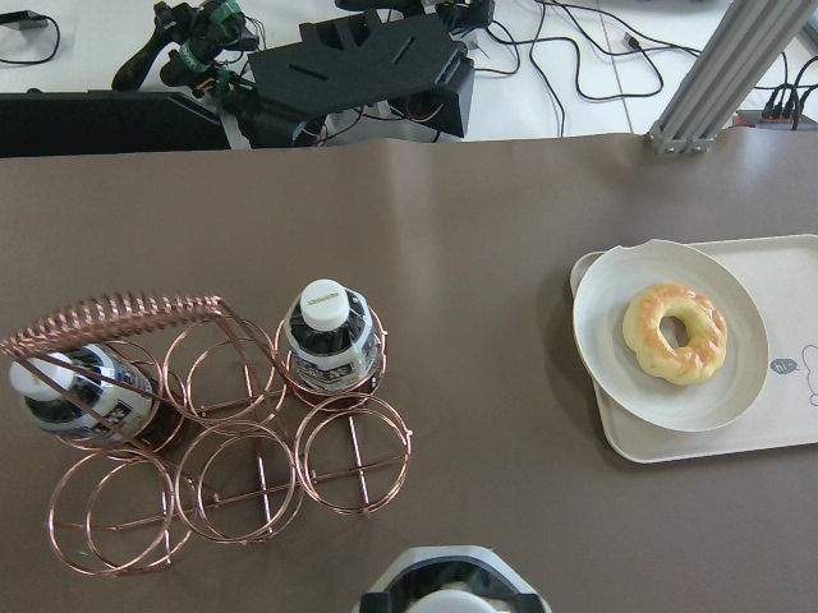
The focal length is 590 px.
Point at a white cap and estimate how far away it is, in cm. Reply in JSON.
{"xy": [325, 303], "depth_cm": 37.3}
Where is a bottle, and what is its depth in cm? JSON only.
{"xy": [330, 331], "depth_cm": 37.8}
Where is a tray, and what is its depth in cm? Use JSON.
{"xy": [776, 268], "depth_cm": 64.6}
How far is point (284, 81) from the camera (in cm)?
69.0
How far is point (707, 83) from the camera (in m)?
0.60
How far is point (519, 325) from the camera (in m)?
0.61
